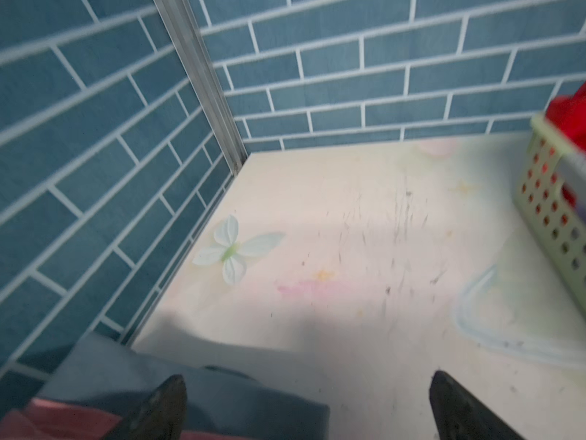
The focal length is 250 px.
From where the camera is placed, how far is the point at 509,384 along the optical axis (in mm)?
154

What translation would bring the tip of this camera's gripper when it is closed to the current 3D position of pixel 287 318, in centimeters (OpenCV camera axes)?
(-1.0, 3.0, 13.6)

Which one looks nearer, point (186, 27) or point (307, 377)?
point (307, 377)

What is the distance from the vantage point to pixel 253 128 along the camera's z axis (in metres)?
0.472

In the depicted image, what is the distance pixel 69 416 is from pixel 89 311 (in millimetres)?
156

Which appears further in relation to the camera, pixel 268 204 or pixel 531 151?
pixel 268 204

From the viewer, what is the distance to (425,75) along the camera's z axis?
0.343 meters

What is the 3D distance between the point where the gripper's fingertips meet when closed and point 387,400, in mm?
115

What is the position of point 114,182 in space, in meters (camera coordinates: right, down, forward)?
(-0.208, -0.040, 0.304)

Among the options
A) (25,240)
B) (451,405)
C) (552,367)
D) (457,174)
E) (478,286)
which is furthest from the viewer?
(457,174)

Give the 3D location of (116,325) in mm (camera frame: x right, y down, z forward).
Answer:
(-210, 118, 301)

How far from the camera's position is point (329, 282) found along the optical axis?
241mm

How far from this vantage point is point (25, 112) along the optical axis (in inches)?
9.30

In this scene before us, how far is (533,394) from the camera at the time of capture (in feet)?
0.484

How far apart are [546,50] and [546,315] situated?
0.305 meters

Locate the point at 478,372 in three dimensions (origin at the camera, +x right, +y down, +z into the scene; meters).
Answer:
(0.134, 0.102, 0.162)

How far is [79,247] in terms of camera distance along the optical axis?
26.9cm

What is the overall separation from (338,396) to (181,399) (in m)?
0.129

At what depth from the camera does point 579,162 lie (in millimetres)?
165

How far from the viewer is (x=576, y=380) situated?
14.7 cm

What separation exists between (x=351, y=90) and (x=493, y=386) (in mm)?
372

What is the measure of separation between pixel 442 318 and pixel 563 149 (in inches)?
5.93

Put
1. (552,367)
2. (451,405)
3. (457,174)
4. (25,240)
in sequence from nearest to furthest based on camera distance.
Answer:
1. (451,405)
2. (552,367)
3. (25,240)
4. (457,174)

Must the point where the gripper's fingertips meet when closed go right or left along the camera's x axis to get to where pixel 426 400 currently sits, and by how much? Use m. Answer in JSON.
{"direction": "right", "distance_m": 0.088}

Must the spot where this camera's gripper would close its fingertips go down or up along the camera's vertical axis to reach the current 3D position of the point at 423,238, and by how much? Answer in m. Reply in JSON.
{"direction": "up", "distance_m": 0.037}

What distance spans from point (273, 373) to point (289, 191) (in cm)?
22.8

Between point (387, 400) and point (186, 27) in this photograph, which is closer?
point (387, 400)
